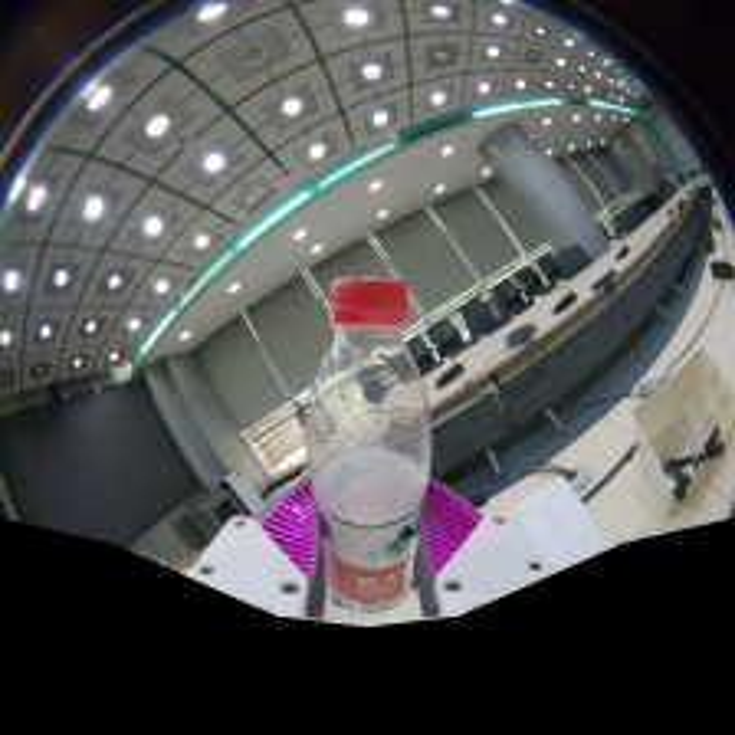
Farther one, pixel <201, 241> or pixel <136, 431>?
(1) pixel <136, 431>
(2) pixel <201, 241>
1

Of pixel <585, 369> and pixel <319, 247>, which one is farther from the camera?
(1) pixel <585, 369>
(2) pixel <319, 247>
2

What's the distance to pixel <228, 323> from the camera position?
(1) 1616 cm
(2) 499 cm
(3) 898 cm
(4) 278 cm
2

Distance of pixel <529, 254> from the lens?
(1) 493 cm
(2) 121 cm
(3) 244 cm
1

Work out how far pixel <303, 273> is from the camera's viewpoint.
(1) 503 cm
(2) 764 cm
1

